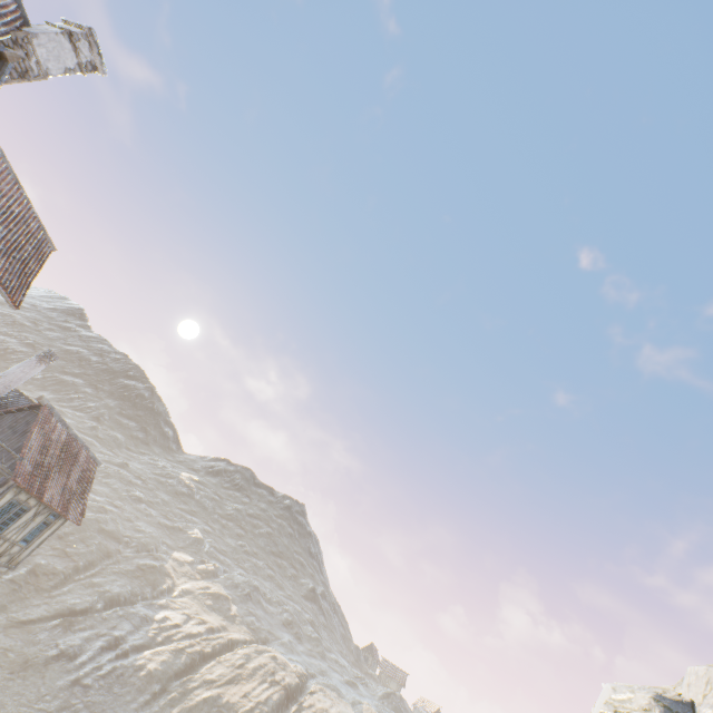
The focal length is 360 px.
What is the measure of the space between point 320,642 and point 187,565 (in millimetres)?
29525

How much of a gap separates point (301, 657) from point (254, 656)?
50.1 ft

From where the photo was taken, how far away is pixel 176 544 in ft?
209

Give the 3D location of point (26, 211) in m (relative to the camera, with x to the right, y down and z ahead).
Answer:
(-12.89, -5.67, 13.91)

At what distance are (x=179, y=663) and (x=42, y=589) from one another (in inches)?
607

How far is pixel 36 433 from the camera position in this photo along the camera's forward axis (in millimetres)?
16781

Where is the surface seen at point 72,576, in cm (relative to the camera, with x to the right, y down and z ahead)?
(-3119, 2421, 3922)

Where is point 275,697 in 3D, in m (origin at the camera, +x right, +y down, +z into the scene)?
(-8.64, 36.55, 38.16)

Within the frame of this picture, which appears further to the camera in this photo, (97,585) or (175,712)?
(97,585)

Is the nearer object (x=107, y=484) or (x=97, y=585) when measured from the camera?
(x=97, y=585)

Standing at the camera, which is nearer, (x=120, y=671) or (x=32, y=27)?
(x=32, y=27)

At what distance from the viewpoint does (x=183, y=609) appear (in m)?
45.9

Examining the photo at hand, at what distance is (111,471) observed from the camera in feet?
229

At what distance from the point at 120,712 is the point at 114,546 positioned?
79.5 ft

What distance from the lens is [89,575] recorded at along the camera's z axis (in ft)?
133

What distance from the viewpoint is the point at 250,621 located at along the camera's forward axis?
177 ft

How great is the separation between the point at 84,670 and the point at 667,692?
4174 centimetres

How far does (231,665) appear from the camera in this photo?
131 feet

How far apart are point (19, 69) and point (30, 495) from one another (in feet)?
57.4

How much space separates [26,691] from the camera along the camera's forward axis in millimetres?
26375

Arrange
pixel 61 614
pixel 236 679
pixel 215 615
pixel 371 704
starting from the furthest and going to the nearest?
pixel 371 704, pixel 215 615, pixel 236 679, pixel 61 614

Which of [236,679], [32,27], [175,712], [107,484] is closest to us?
[32,27]

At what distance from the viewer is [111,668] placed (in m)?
31.5
